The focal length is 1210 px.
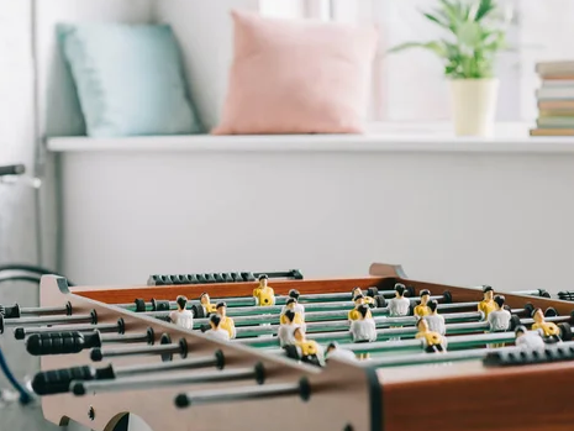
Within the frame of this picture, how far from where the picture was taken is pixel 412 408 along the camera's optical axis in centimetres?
123

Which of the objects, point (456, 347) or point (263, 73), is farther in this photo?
point (263, 73)

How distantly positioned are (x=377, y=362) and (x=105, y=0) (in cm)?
312

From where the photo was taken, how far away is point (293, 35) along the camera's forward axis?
3682mm

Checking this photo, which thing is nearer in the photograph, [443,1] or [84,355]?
[84,355]

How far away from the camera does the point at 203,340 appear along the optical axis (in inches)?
60.9

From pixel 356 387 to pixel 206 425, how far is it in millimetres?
337

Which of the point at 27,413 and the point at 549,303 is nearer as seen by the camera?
the point at 549,303

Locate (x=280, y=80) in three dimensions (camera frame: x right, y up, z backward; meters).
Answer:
(-0.02, 0.40, -3.64)

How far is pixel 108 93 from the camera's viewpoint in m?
4.00

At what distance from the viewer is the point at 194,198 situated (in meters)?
3.63

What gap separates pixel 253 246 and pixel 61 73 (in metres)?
1.13

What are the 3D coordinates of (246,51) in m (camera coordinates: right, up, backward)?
(-0.13, 0.50, -3.73)

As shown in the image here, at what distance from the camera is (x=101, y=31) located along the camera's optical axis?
407cm

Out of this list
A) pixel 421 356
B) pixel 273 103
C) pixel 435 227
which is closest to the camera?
pixel 421 356

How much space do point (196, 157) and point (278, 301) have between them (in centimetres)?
158

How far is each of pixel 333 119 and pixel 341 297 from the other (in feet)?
4.93

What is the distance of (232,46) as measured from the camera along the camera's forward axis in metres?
4.01

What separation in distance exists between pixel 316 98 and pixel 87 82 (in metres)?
0.87

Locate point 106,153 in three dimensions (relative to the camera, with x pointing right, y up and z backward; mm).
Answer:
(-585, 200, -3946)

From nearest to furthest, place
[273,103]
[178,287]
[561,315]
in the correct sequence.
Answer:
1. [561,315]
2. [178,287]
3. [273,103]

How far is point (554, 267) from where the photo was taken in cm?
266

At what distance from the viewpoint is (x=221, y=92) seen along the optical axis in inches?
162
